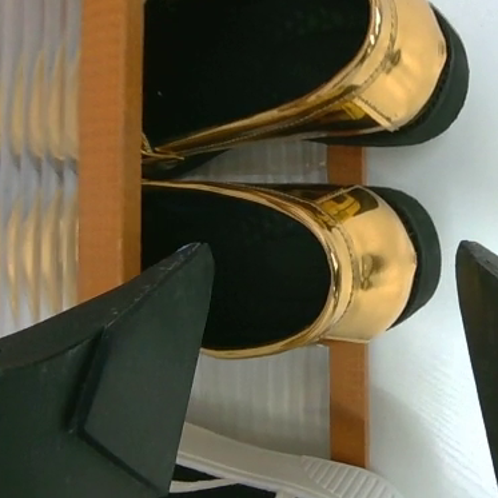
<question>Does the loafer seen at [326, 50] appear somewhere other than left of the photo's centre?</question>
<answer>yes</answer>
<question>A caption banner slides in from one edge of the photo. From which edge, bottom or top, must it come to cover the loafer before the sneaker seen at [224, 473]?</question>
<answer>top</answer>
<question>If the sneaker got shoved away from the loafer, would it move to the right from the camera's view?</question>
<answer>no</answer>
